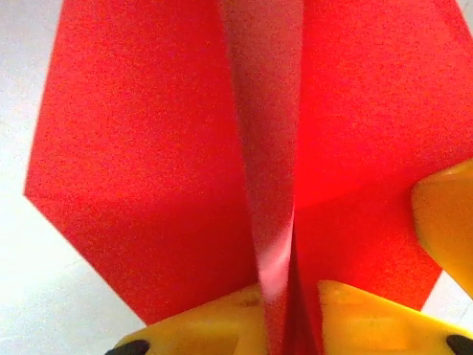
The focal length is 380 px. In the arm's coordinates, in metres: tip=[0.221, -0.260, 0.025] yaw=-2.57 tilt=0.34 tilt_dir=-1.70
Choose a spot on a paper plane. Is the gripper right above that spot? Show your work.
Paper plane: at (158, 122)
Where the gripper would land: (292, 287)
Offset right in the picture ~ -0.031 m
Offset up in the picture ~ 0.045 m
Picture right, in the arm's axes = (cos(yaw), sin(yaw)) = (cos(-2.57), sin(-2.57)) = (-0.841, -0.541)
Picture up, in the arm's axes = (-sin(yaw), cos(yaw)) = (0.541, -0.841)
Move = offset right * picture right + offset up * picture up = -0.031 * (-0.841, -0.541) + 0.045 * (0.541, -0.841) = (0.050, -0.021) m
Target = tip + move = (0.221, -0.260) + (0.050, -0.021) = (0.271, -0.281) m
Length of the move = sqrt(0.050**2 + (-0.021)**2) = 0.054 m
Lined up (within 0.02 m)? 0.054 >= 0.02, so no
